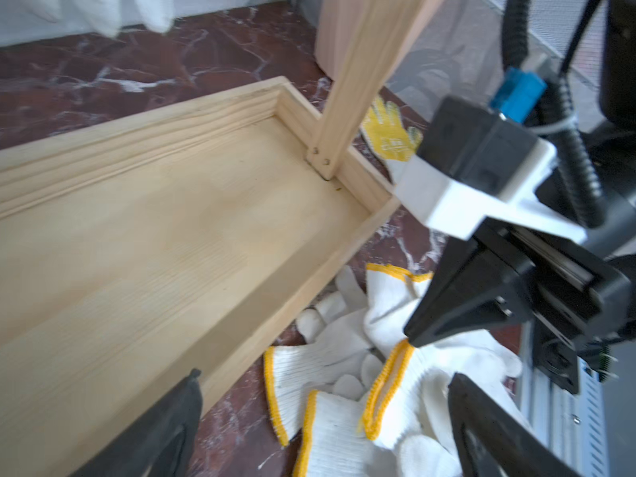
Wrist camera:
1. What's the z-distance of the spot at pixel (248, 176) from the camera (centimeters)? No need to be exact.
33
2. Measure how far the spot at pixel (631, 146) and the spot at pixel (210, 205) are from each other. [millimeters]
325
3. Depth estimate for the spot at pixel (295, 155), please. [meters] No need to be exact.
0.38
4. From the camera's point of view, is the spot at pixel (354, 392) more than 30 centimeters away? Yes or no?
No
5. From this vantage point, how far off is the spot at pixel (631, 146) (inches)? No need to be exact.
5
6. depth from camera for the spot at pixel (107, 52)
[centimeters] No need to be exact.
35
